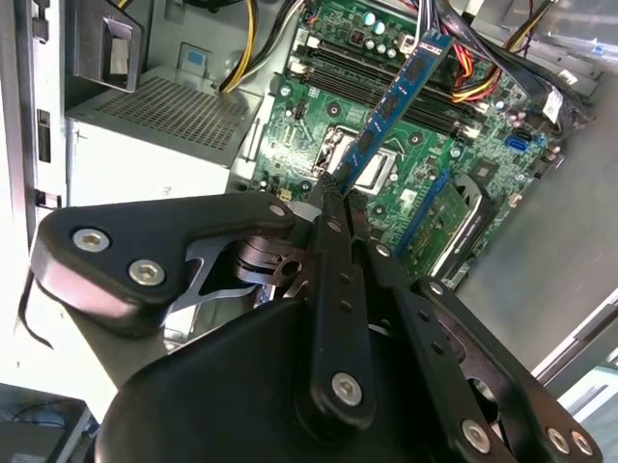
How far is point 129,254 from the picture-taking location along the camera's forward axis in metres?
0.074

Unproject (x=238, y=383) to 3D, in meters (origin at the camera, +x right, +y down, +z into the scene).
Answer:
(-0.012, 0.026, 0.064)

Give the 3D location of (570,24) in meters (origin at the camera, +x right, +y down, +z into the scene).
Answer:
(0.147, -0.115, 0.212)

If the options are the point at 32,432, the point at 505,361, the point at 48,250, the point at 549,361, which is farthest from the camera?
the point at 32,432

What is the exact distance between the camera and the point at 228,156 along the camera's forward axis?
0.206 metres

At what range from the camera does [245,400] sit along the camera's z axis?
0.203 feet

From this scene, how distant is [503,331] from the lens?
1.101ft

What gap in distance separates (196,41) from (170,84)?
0.049 m

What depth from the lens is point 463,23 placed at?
22.9cm

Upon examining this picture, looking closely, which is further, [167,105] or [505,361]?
[167,105]

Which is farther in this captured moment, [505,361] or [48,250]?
[505,361]

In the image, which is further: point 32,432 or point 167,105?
point 32,432

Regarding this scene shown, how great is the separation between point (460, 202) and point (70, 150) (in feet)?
0.866

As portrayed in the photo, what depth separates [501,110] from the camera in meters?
0.311

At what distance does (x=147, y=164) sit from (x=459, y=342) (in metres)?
0.166

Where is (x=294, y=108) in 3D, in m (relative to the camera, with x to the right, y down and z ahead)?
(-0.010, -0.101, 0.319)

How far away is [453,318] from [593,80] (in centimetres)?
30.7

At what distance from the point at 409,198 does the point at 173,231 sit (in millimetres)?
303

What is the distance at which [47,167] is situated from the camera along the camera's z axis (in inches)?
7.37

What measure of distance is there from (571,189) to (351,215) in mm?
260

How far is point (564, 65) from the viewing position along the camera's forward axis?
299 mm

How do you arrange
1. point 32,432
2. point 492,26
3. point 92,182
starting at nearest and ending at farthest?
1. point 92,182
2. point 492,26
3. point 32,432

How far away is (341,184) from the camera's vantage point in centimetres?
16.2
